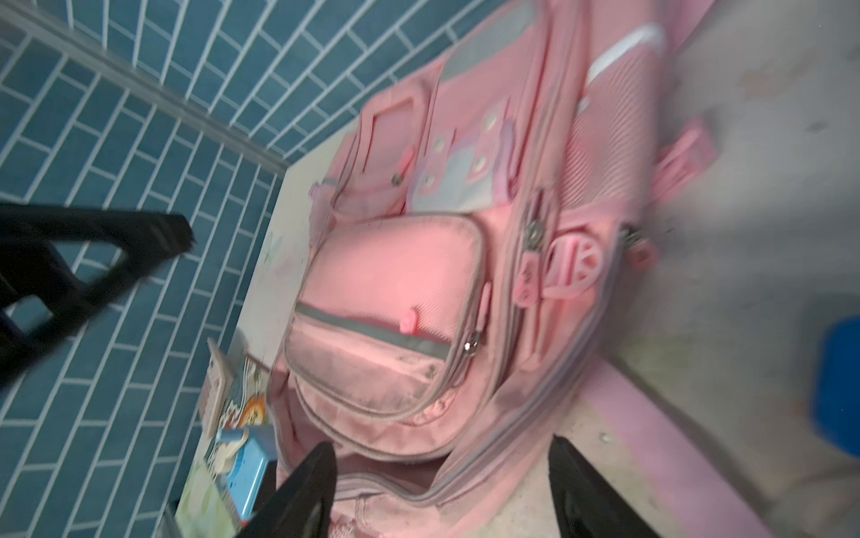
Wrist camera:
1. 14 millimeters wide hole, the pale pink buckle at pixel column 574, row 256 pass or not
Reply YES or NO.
NO
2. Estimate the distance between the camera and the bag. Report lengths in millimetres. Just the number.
217
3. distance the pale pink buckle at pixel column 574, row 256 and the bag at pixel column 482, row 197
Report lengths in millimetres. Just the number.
81
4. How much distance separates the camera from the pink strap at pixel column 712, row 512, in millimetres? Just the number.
134
